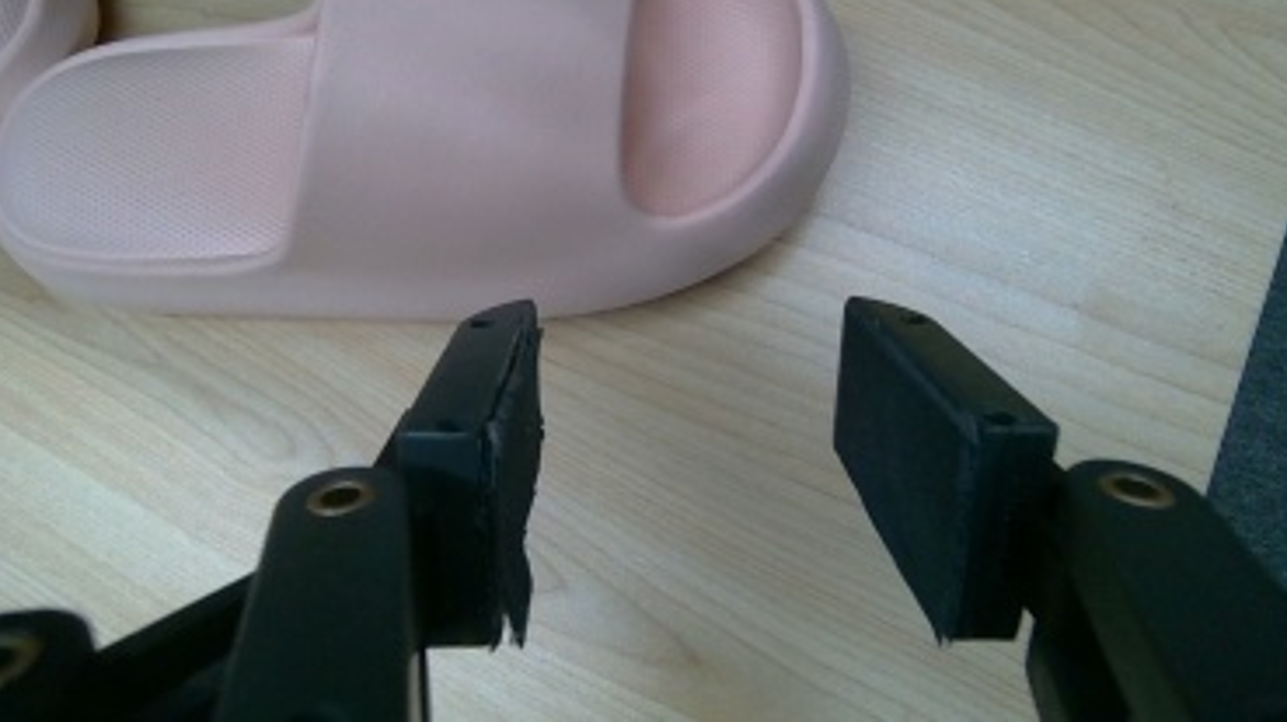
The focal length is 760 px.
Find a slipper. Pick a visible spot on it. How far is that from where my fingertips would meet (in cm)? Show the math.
Where the fingertips would meet: pixel (686, 347), depth ≈ 11.2 cm
Slipper: pixel (531, 120), depth ≈ 17.8 cm
Forward = object depth - fingertip depth = 17.8 - 11.2 = 6.6 cm
Right of the fingertips ≈ -3.1 cm
Down from the fingertips ≈ -4.9 cm
Distance = √(forward² + right² + down²) = √(6.6² + (-3.1)² + (-4.9)²) = 8.8 cm
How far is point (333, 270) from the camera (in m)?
0.20
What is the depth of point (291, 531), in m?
0.06
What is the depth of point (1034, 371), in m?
0.21
